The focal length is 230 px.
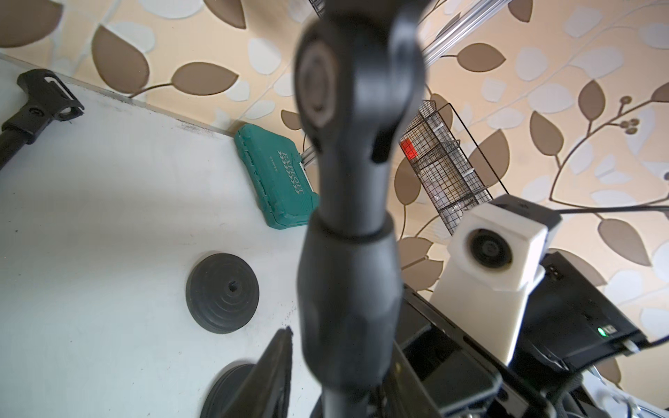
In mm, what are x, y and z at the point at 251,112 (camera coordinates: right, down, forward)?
(-200, -218, 564)

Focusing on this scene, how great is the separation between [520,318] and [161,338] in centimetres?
34.7

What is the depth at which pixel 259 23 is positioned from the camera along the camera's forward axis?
0.405 meters

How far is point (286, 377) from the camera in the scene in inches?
3.05

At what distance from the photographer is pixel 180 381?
26.7 centimetres

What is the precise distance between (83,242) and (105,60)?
0.265 meters

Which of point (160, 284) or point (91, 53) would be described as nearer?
point (160, 284)

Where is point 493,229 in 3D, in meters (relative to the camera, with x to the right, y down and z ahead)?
(0.090, 0.011, 0.132)

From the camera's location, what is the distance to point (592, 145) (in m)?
0.523

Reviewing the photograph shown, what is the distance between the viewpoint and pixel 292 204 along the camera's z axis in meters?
0.527

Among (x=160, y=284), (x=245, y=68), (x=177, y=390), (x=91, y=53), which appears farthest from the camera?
(x=245, y=68)

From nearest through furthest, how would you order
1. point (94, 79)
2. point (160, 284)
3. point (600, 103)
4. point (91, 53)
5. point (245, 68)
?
point (160, 284) → point (91, 53) → point (94, 79) → point (245, 68) → point (600, 103)

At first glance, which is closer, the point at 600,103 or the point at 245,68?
the point at 245,68

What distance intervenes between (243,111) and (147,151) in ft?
0.783

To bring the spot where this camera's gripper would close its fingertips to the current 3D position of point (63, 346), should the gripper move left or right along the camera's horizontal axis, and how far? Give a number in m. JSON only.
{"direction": "left", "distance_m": 0.248}

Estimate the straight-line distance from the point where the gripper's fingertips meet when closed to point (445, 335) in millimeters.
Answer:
78

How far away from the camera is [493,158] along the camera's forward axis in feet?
1.984

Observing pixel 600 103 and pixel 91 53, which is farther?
pixel 600 103

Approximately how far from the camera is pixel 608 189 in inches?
20.08

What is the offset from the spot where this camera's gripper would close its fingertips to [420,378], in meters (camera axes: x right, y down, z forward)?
(0.047, 0.036, 0.031)

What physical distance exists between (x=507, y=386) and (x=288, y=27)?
540 millimetres

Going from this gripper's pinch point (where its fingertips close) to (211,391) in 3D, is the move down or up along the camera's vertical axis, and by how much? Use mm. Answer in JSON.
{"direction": "down", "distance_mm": 159}

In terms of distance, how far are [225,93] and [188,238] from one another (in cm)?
29.9

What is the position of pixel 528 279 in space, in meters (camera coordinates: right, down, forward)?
(0.109, 0.037, 0.130)

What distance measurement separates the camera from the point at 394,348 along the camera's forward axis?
0.077 meters

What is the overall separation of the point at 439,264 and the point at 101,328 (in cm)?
69.3

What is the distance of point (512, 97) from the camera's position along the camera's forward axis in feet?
1.937
